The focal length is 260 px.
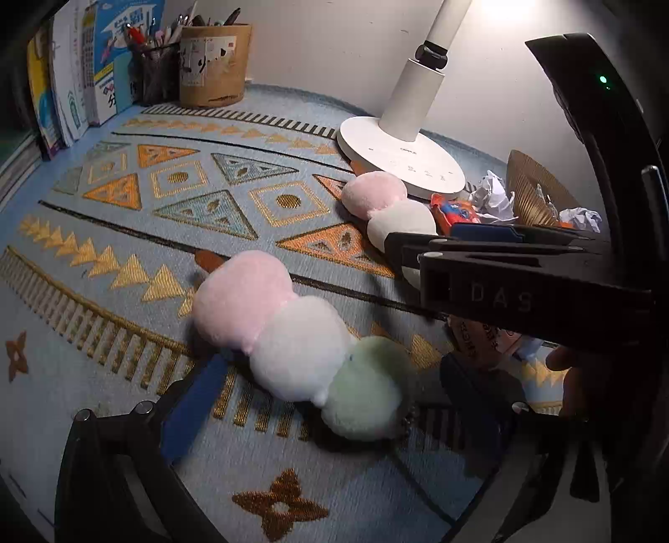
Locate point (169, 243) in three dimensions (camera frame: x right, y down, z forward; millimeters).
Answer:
(-106, -23, 143)

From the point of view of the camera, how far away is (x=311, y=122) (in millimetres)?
274

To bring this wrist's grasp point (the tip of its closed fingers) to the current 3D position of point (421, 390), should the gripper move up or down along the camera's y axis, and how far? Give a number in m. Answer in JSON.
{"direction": "down", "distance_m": 0.030}

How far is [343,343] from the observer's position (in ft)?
0.35

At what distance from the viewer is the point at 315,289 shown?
0.499ft

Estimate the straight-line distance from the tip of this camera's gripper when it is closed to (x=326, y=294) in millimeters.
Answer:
33

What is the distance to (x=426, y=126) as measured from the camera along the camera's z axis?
1.035 ft

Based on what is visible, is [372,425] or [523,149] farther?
[523,149]

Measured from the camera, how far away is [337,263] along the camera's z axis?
6.54 inches

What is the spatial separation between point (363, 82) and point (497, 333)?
0.35 meters

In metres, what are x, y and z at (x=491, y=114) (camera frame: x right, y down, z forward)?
(0.237, -0.243, 0.266)

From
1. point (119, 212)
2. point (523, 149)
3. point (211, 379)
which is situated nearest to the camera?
point (211, 379)

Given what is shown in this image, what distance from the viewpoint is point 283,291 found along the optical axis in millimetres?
112

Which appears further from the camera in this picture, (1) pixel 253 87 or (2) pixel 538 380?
(1) pixel 253 87

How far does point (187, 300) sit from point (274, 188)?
0.11 metres

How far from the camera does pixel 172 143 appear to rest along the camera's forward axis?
7.91 inches

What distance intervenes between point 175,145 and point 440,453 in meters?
0.34

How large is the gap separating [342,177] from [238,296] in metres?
0.16

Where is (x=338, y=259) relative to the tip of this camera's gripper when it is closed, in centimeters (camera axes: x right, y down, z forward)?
(0.5, -4.7, 3.8)

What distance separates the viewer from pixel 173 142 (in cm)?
20.2

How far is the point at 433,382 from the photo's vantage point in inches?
5.37

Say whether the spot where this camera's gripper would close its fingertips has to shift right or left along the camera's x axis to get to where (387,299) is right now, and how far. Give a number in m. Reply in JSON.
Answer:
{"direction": "right", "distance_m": 0.036}

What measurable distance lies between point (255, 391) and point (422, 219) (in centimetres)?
14.7

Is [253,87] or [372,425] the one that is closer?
[372,425]

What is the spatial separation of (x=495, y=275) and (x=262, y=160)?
8.35 inches

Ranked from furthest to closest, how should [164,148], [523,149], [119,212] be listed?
[523,149], [164,148], [119,212]

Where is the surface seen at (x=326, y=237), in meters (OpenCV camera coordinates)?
(-0.003, -0.028, 0.176)
